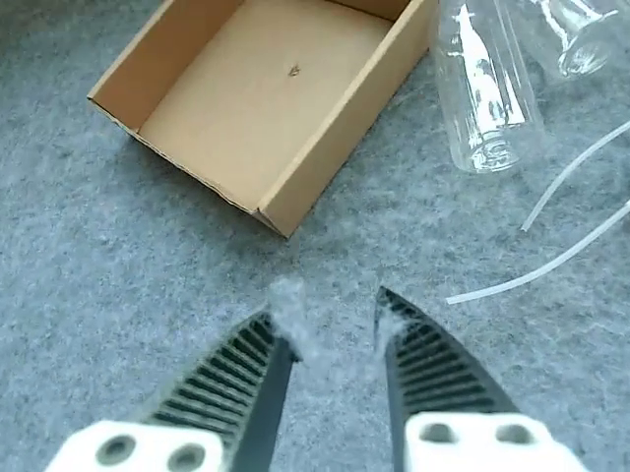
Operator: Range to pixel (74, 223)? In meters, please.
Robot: That's 0.295 m.
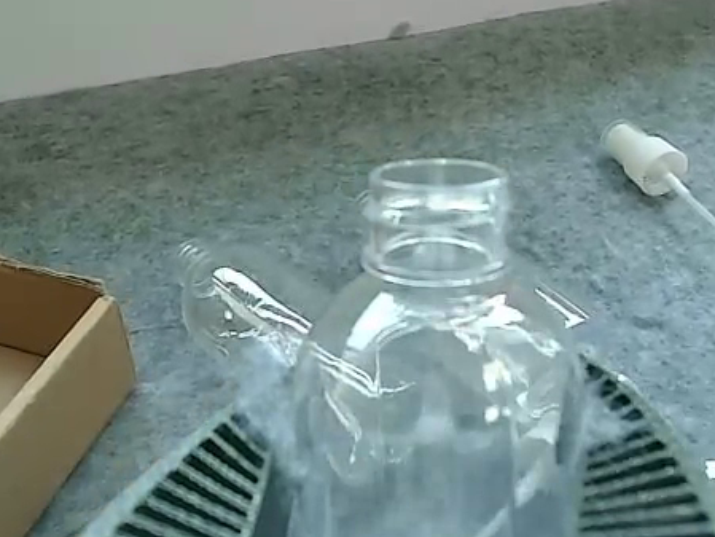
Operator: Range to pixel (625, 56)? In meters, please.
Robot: That's 0.520 m.
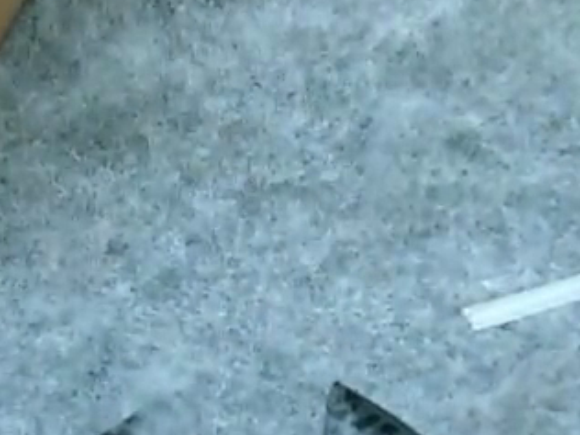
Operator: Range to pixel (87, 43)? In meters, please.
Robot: That's 0.144 m.
